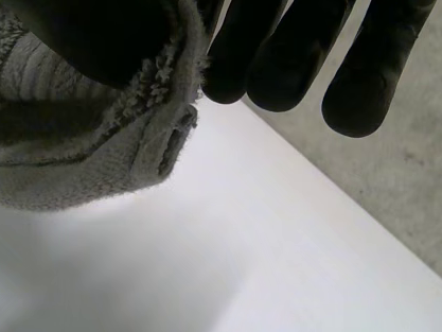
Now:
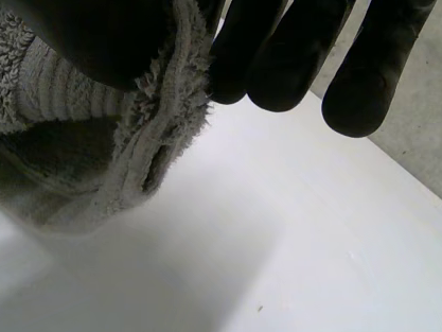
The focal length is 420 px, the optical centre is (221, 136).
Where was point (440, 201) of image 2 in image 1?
[394, 239]
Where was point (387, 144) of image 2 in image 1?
[345, 183]
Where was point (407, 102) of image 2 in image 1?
[364, 142]
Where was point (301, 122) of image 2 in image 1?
[260, 161]
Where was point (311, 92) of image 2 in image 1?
[272, 130]
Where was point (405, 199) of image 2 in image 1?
[359, 240]
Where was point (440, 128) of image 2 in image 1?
[395, 169]
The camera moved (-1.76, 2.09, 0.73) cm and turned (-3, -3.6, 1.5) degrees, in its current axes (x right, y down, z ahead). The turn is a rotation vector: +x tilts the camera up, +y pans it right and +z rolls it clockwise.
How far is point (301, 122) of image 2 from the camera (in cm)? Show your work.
In image 1: (260, 161)
Lens distortion: small
Without the rotation = (260, 161) rotated by (3, 3.6, -1.5) degrees = (287, 138)
Shift in y = 138 - 122 = 16 px
Pixels from centre = 138 - 136 = 2 px
Depth = (focal length · move down - pixels from centre · move ahead) / shift = (420 · 2.09 - 2 · 0.73) / 16 = (877.8 - 1.46) / 16 = 876.34 / 16 = 54.8 cm
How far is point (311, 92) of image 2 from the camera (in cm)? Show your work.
In image 1: (272, 130)
Lens distortion: small
Without the rotation = (272, 130) rotated by (3, 3.6, -1.5) degrees = (299, 106)
Shift in y = 106 - 92 = 14 px
Pixels from centre = 106 - 136 = -30 px
Depth = (focal length · move down - pixels from centre · move ahead) / shift = (420 · 2.09 - (-30) · 0.73) / 14 = (877.8 - (-21.9)) / 14 = 899.7 / 14 = 64.3 cm
